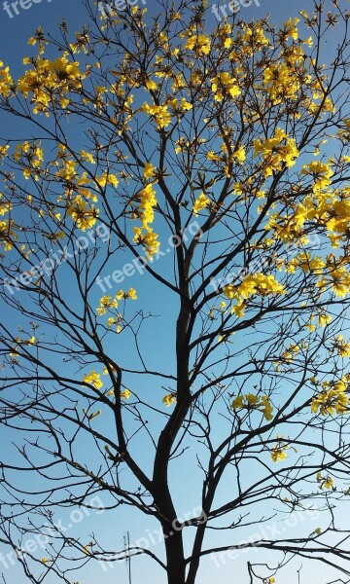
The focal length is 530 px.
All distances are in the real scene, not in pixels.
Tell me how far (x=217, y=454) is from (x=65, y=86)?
8.75 ft

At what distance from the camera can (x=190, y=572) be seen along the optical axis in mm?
2775

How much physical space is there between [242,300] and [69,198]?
1.23 metres

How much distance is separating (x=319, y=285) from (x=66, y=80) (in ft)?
6.80

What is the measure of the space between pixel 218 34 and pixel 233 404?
2.78 meters

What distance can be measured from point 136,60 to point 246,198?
4.60ft

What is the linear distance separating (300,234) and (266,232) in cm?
33

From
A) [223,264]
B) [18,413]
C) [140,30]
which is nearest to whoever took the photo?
[18,413]

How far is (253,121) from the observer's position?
3623mm

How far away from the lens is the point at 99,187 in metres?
2.97

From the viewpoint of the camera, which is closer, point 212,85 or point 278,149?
point 278,149

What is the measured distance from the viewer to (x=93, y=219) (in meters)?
3.16

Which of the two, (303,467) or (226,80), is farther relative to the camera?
(226,80)

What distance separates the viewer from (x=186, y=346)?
328 centimetres

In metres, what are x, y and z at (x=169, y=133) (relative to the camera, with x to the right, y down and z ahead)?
(-0.04, -1.13, 3.78)

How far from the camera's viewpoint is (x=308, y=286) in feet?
9.93

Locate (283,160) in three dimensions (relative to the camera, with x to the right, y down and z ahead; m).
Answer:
(0.58, -0.71, 2.84)

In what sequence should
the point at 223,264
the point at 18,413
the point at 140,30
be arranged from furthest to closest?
the point at 140,30, the point at 223,264, the point at 18,413

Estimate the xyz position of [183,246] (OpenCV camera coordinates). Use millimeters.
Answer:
(56, -308, 3611)

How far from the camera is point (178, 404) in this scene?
3080 mm

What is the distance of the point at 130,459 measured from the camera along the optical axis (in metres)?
3.01

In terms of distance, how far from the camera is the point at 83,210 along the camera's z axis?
3131 mm

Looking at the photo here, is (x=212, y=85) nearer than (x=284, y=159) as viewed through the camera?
No
